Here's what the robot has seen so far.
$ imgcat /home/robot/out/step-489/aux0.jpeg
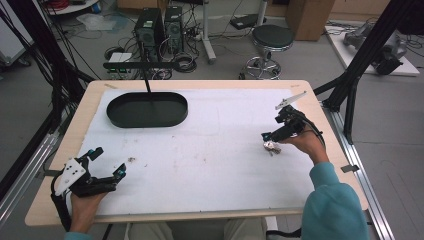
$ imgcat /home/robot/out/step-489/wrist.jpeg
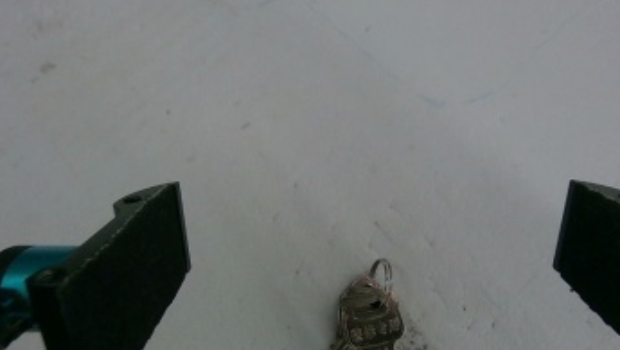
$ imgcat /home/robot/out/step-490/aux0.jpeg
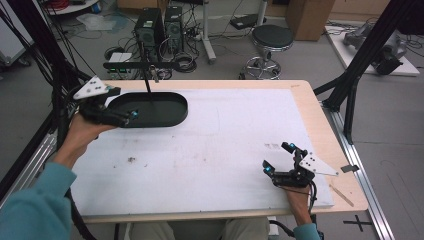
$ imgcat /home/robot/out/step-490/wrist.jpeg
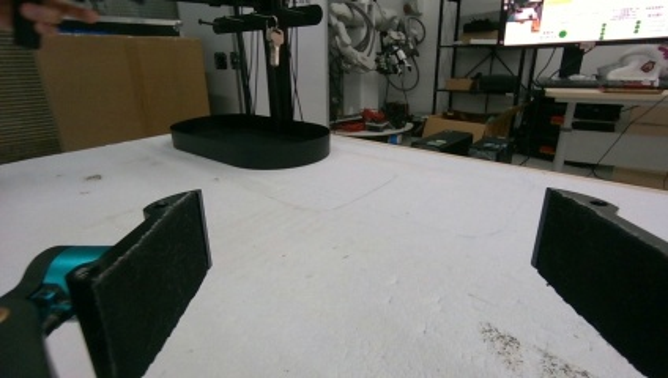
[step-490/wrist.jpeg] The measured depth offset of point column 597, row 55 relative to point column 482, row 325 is 86 inches.
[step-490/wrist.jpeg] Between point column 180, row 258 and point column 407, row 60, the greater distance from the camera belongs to point column 407, row 60.
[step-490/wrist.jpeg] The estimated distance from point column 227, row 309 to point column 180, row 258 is 5 inches.
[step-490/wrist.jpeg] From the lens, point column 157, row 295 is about 3 inches away.
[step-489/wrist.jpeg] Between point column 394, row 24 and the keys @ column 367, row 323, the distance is 6 inches.
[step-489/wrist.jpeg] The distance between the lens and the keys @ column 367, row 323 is 6 inches.
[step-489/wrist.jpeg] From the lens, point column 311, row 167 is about 8 inches away.
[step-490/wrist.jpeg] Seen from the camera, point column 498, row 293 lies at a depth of 8 inches.
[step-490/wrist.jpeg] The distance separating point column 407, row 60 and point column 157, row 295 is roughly 147 inches.
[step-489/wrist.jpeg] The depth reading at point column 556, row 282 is 6 inches.
